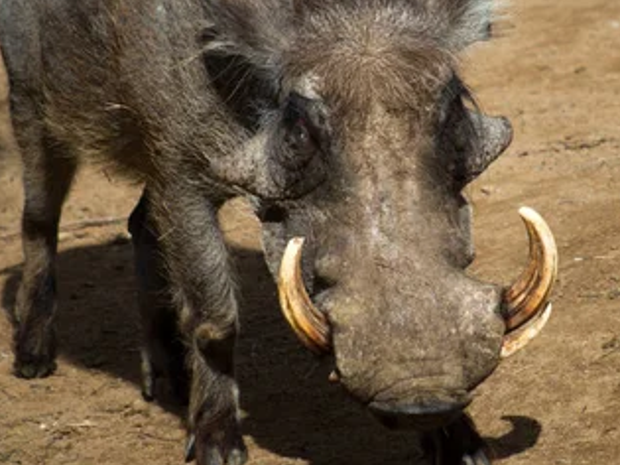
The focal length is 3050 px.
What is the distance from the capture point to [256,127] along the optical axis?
328 inches

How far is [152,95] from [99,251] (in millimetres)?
4592

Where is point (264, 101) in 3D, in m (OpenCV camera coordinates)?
(-0.12, -0.35, 8.20)

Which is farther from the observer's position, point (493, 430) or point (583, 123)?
point (583, 123)

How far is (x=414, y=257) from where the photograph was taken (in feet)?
23.4

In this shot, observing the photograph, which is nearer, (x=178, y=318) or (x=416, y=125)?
(x=416, y=125)

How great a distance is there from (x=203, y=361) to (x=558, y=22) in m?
7.31

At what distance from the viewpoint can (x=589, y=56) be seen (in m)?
14.9

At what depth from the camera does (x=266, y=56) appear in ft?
26.5

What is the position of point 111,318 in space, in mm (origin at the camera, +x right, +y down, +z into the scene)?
(-787, 339, 12106)

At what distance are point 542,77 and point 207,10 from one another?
6.45m

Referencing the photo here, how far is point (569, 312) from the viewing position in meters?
9.47

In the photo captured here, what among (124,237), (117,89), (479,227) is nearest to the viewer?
(117,89)

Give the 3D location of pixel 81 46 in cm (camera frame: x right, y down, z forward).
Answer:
(-72, -59, 965)

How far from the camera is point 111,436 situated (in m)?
9.50

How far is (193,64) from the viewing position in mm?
8494

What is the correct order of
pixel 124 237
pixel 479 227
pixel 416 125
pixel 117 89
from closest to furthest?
pixel 416 125 → pixel 117 89 → pixel 479 227 → pixel 124 237

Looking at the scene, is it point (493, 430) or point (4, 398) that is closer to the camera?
point (493, 430)

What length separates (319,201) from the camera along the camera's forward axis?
7.62m

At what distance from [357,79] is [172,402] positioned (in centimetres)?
293

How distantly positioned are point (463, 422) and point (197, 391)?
1253 mm

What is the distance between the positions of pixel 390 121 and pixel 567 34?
8.16m

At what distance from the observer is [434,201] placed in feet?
24.3
